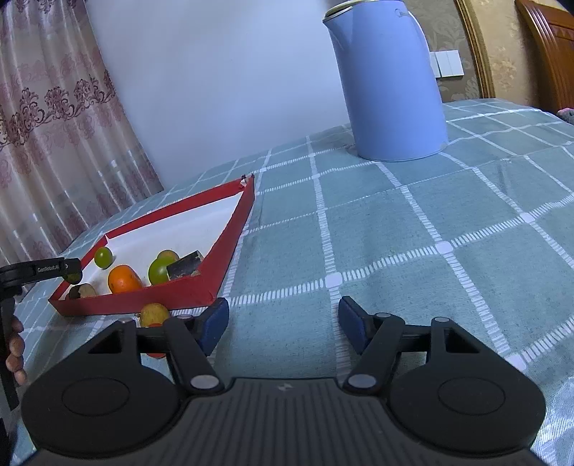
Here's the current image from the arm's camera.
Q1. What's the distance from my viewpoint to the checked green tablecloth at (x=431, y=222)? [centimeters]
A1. 19.8cm.

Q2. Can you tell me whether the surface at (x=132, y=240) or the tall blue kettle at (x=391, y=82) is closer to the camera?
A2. The tall blue kettle at (x=391, y=82).

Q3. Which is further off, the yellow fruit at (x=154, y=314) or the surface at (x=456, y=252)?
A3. The yellow fruit at (x=154, y=314).

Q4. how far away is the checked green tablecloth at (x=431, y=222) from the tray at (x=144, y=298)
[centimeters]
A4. 25.3cm.

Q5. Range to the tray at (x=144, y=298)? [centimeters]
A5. 21.1cm.

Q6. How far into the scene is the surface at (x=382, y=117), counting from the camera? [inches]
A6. 11.7in.

